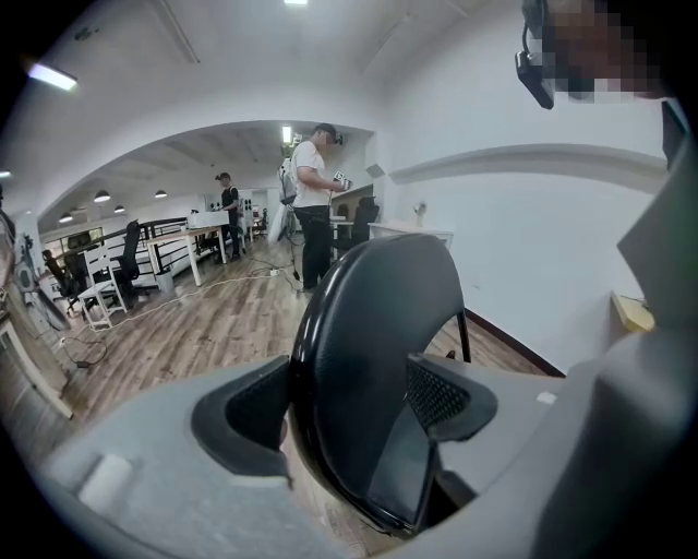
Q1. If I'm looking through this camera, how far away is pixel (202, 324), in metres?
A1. Maybe 1.202 metres.

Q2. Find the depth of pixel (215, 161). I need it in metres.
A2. I'd say 3.943 metres.

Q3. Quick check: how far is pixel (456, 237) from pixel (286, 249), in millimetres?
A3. Estimated: 3798 millimetres.

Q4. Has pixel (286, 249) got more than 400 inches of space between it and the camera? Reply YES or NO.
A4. NO.

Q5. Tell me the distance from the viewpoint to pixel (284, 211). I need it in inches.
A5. About 56.5 inches from the camera.

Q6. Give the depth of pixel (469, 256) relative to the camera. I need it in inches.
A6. Depth: 53.9 inches.

